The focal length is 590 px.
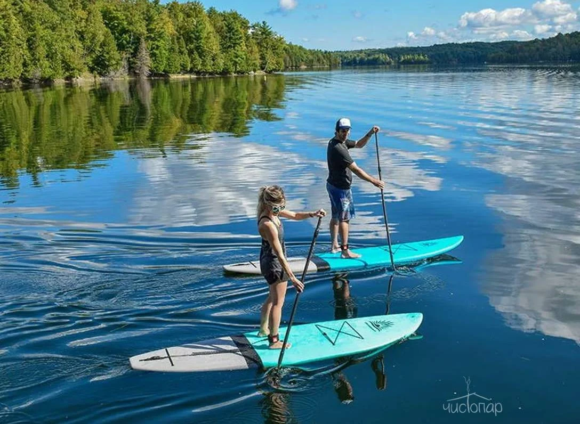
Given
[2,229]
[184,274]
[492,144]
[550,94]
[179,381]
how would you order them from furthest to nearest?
[550,94] → [492,144] → [2,229] → [184,274] → [179,381]

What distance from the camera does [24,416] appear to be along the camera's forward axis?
21.8ft

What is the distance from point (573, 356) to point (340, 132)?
18.7 ft

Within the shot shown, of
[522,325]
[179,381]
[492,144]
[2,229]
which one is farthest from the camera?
[492,144]

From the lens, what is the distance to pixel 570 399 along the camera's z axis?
23.7ft

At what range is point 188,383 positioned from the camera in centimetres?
748

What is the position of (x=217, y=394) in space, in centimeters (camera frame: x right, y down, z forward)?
(-90, 225, 724)

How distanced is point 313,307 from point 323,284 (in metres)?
1.07

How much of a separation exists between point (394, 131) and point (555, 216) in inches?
722

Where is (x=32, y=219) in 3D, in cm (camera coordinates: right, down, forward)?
(-666, 19, 1519)

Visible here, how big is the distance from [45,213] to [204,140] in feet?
51.1

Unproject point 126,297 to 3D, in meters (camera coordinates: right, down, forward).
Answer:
(-2.78, 1.45, 9.95)

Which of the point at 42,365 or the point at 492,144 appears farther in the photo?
the point at 492,144

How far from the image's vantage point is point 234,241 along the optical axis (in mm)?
13359

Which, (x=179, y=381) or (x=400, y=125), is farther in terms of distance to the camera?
(x=400, y=125)

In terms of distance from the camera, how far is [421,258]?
1217 cm

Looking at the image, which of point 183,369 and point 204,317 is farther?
point 204,317

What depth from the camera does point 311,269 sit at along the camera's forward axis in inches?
446

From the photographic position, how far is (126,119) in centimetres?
4028

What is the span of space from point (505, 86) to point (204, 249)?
223 feet

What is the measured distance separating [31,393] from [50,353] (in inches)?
40.1

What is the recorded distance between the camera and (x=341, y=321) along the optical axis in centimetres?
881

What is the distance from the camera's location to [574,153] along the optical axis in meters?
24.5
